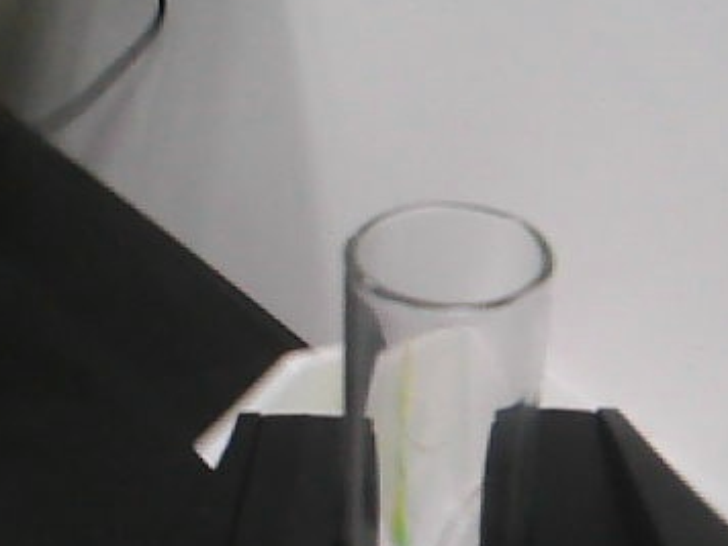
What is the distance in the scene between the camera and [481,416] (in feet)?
0.348

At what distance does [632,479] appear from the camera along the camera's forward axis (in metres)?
0.096

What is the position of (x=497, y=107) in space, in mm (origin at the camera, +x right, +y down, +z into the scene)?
(100, -124, 747)

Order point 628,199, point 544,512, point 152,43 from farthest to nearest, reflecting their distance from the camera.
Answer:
point 152,43, point 628,199, point 544,512

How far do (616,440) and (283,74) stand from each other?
82.0cm

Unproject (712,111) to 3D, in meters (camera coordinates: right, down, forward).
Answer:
(0.223, -0.103, 0.635)

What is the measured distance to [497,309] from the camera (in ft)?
0.352

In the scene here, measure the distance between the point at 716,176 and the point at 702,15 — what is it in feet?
0.342

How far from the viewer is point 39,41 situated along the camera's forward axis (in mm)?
1104

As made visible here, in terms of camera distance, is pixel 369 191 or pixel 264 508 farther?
pixel 369 191

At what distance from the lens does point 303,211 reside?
89.3 cm

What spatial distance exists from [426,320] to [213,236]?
0.883 metres

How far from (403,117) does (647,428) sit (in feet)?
1.003

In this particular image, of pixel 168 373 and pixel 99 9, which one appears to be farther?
pixel 99 9

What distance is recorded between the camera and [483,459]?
105mm

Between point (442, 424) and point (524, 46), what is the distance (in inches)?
25.71

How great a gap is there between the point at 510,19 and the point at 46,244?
49.4cm

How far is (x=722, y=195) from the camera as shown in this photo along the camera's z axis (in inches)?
25.00

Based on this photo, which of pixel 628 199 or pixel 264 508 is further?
pixel 628 199

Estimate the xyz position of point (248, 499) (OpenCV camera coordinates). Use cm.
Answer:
(-1.1, 2.1, 9.8)

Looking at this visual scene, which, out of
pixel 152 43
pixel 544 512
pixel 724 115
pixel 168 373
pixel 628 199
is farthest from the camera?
pixel 152 43

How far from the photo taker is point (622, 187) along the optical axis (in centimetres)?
68.3

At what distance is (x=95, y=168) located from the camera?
1.093m
